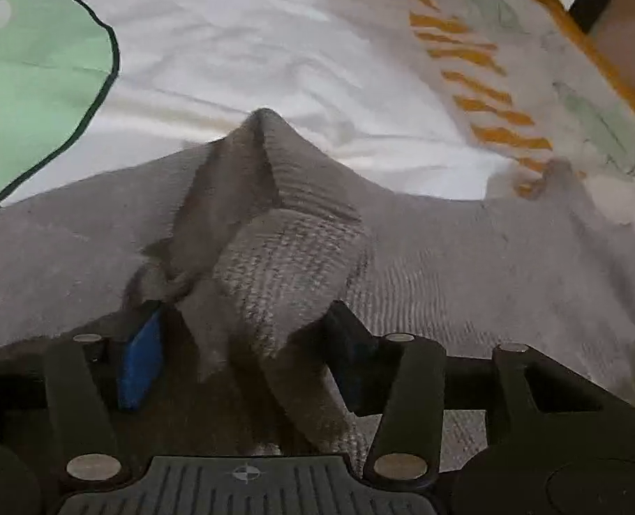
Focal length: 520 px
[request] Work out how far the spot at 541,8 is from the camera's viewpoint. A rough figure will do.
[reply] Approximately 72 centimetres.
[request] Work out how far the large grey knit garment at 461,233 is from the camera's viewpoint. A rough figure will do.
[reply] Approximately 20 centimetres.
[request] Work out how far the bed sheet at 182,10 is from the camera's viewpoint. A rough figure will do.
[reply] Approximately 28 centimetres.
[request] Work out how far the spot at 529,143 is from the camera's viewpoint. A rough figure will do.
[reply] Approximately 39 centimetres.
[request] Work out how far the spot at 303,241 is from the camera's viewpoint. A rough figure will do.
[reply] Approximately 15 centimetres.
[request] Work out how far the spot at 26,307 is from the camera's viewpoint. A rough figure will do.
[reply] Approximately 11 centimetres.
